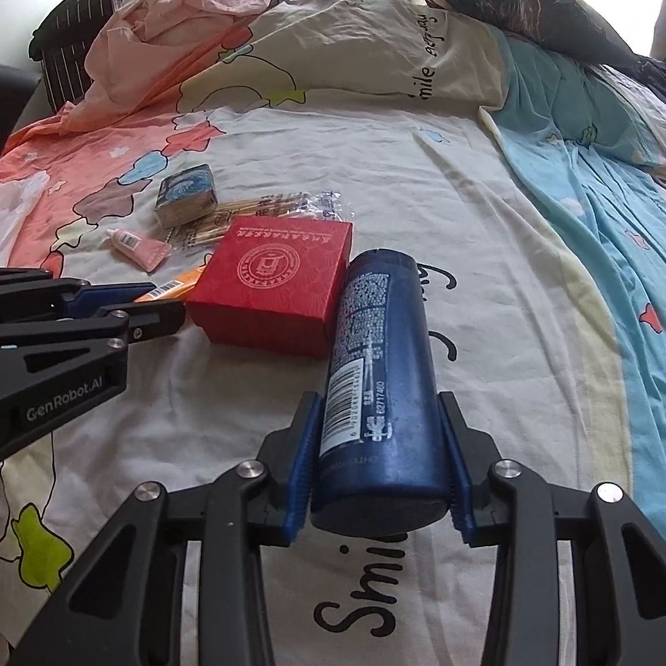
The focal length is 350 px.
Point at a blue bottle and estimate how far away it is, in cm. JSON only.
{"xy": [381, 479], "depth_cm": 7.9}
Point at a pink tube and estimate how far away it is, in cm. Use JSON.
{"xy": [142, 250], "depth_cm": 20.7}
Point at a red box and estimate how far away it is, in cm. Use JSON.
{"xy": [269, 286], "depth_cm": 15.7}
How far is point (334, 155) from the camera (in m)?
0.306
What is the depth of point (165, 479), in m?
0.129
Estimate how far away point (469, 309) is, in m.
0.206
